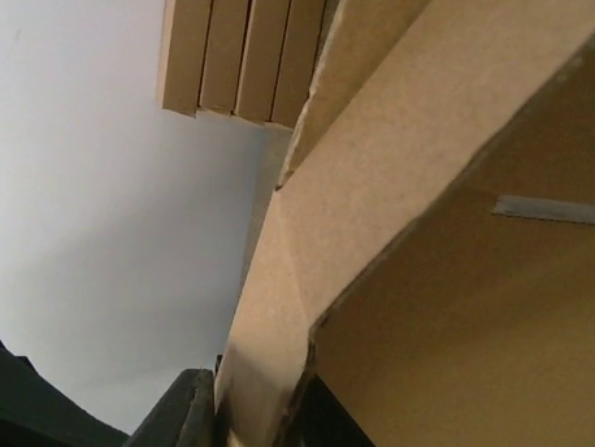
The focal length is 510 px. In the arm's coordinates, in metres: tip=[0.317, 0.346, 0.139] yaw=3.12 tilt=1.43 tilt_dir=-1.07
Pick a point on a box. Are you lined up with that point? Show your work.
Box: at (187, 4)
Going straight down, the gripper lands at: (247, 398)
Gap right in the image ≈ -0.161 m
Gap up in the image ≈ 0.361 m
Image right, in the arm's axes = (cos(yaw), sin(yaw)) = (cos(3.12), sin(3.12)) = (-1.000, 0.022)
Image up, in the arm's axes = (-sin(yaw), cos(yaw)) = (-0.022, -1.000)
Move = gap right · image right + gap up · image up = -0.161 · (-1.000, 0.022) + 0.361 · (-0.022, -1.000) = (0.153, -0.365) m
Goal = tip + move = (0.317, 0.346) + (0.153, -0.365) = (0.470, -0.019) m
Distance to move = √(0.153² + (-0.365)²) = 0.396 m
Lined up (within 0.02 m)? 0.396 ≥ 0.02, so no
